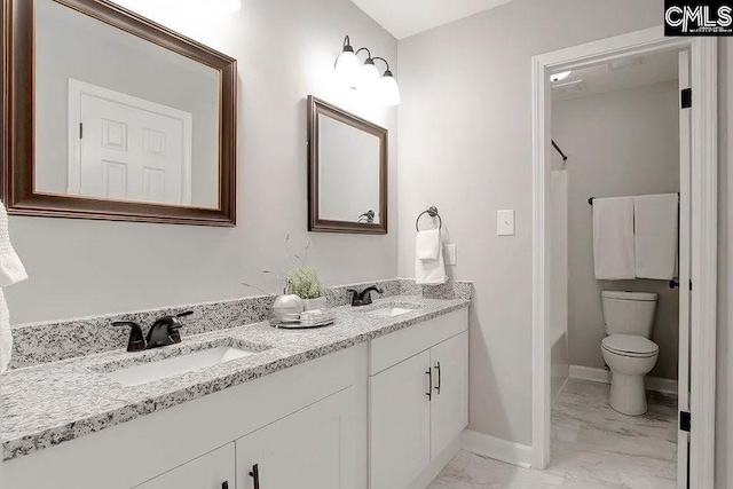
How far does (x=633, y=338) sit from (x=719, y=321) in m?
1.37

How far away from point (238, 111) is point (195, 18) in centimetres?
34

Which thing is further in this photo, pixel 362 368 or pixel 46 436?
pixel 362 368

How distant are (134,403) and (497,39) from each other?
7.83 ft

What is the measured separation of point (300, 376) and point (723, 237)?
1826mm

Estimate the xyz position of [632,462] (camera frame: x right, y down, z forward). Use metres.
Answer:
(1.42, 1.16, 2.16)

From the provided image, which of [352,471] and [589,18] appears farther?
[589,18]

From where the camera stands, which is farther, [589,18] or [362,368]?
[589,18]

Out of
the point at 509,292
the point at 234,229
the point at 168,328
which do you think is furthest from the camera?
the point at 509,292

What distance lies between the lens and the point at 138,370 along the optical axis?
3.78 feet

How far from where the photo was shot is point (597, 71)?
2.96 metres

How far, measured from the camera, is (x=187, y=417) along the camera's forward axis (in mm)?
896

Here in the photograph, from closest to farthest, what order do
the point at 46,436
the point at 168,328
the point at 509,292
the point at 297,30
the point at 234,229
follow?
1. the point at 46,436
2. the point at 168,328
3. the point at 234,229
4. the point at 297,30
5. the point at 509,292

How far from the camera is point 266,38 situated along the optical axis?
67.8 inches

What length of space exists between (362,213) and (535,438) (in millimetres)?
1502

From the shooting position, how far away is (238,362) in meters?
1.06

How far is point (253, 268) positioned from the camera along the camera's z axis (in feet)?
5.46

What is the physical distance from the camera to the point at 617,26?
194 centimetres

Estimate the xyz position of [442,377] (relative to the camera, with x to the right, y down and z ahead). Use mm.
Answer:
(379, 660, 2014)

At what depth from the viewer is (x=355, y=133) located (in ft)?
7.34

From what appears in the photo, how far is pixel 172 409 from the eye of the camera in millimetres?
866

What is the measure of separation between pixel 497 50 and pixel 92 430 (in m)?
2.42

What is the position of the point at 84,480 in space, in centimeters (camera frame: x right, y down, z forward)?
(-51, 43, 73)
